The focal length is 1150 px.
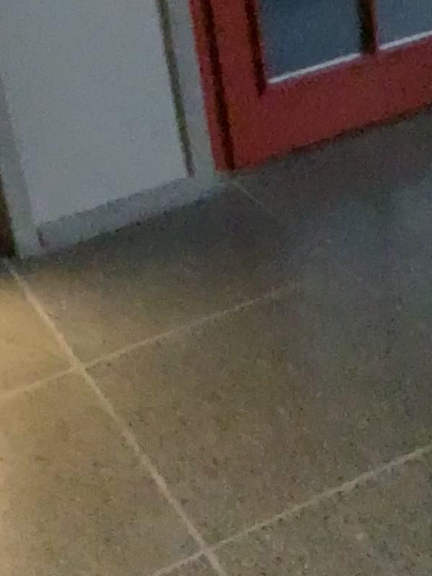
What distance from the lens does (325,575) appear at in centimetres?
194

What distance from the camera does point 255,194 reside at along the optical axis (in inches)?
126

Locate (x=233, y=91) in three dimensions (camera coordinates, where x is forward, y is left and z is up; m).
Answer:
(3.29, -0.05, 0.57)

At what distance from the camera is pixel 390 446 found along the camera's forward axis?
2198 millimetres

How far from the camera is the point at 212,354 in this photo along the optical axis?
2560 millimetres

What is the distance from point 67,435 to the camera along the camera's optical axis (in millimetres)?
2380

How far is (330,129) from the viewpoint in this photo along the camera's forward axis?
11.4 ft

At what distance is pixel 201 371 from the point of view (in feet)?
8.24

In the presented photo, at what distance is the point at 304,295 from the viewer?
2.71m

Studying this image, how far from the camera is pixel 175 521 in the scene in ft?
6.92
